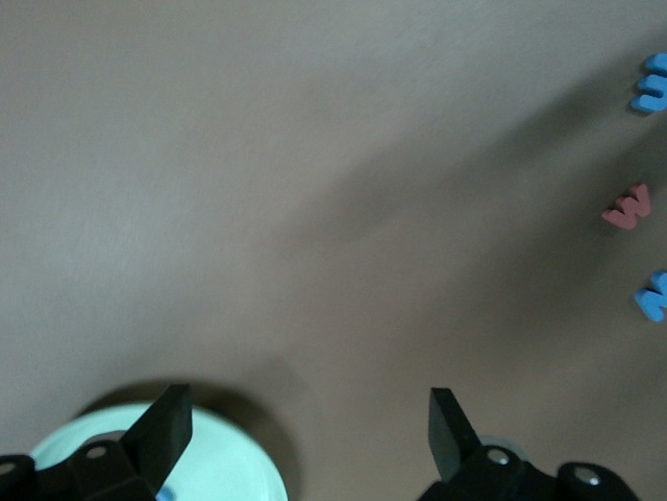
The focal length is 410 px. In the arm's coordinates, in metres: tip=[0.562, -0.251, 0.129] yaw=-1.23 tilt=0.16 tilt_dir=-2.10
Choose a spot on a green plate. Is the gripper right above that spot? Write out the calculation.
Green plate: at (224, 468)
Where the gripper would land: (303, 301)
Gap right in the image ≈ -0.068 m
Gap up in the image ≈ -0.134 m
Image right, in the arm's axes = (cos(yaw), sin(yaw)) = (cos(-1.23), sin(-1.23)) = (0.334, -0.942)
Image up, in the arm's axes = (-sin(yaw), cos(yaw)) = (0.942, 0.334)
Move = gap right × image right + gap up × image up = -0.068 × (0.334, -0.942) + (-0.134) × (0.942, 0.334) = (-0.149, 0.019) m
New position = tip + move = (0.562, -0.251) + (-0.149, 0.019) = (0.413, -0.232) m
Distance to move = √((-0.149)² + 0.019²) = 0.150 m
Lined up (within 0.02 m)? 0.150 ≥ 0.02, so no
